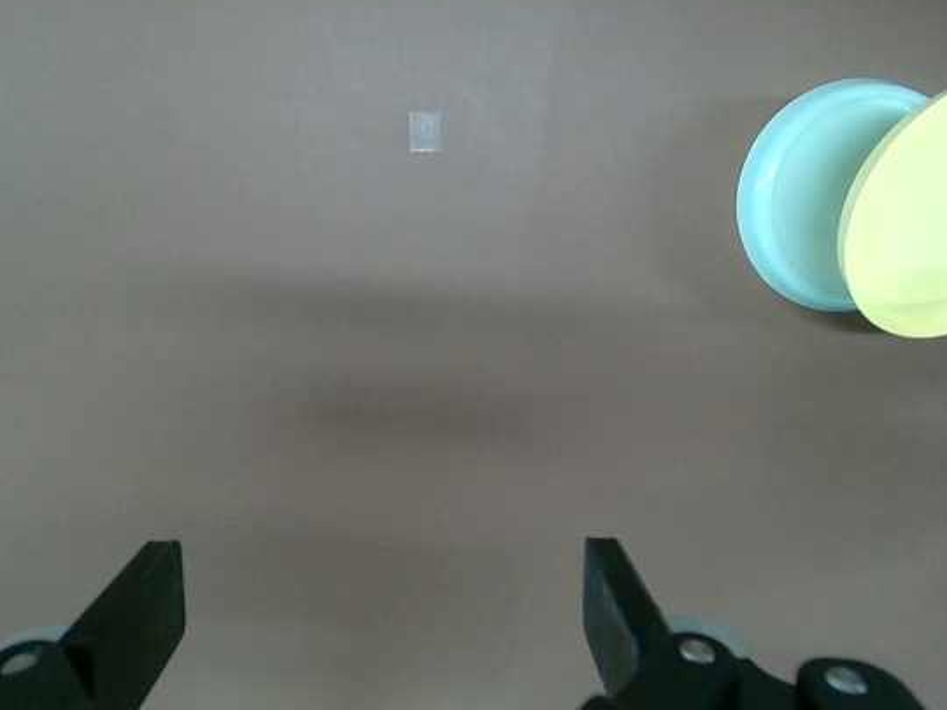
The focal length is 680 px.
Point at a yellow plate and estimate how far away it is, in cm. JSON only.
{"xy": [909, 232], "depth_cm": 40.7}
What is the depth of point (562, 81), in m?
0.514
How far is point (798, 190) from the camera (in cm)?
50.5
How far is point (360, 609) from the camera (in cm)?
58.8
